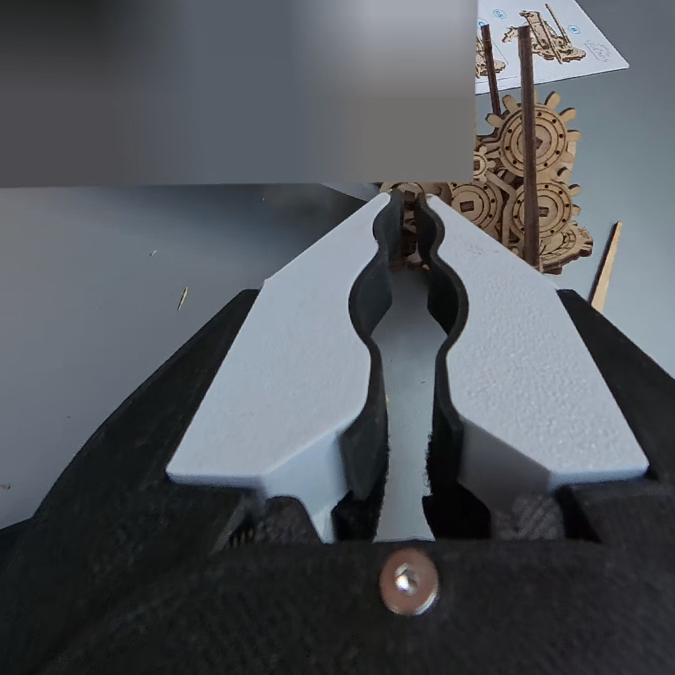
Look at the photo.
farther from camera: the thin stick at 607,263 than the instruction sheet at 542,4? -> No.
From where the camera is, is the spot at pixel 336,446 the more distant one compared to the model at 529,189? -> No.
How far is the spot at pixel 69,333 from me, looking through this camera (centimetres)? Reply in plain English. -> From the lens, the spot at pixel 69,333 is about 17.3 cm away.
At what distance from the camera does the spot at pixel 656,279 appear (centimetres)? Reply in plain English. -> The spot at pixel 656,279 appears at a camera distance of 20.2 cm.
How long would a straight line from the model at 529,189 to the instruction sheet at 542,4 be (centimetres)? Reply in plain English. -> As the crow flies, the model at 529,189 to the instruction sheet at 542,4 is 22.3 cm.
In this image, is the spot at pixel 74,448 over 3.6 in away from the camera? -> Yes.
